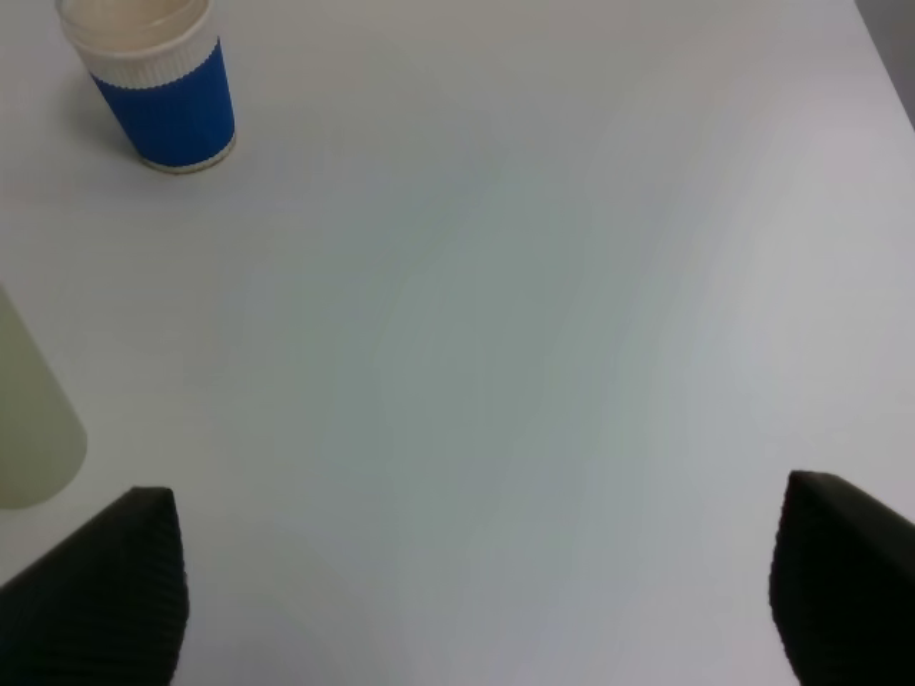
Estimate the gripper-frame move that brings the fingertips to the blue-sleeved cup at pixel (x=150, y=53). Give it in cm. A rough figure will do.
=> Relative to the gripper's fingertips, the blue-sleeved cup at pixel (x=150, y=53) is positioned 15 cm left, 5 cm up and 33 cm forward.
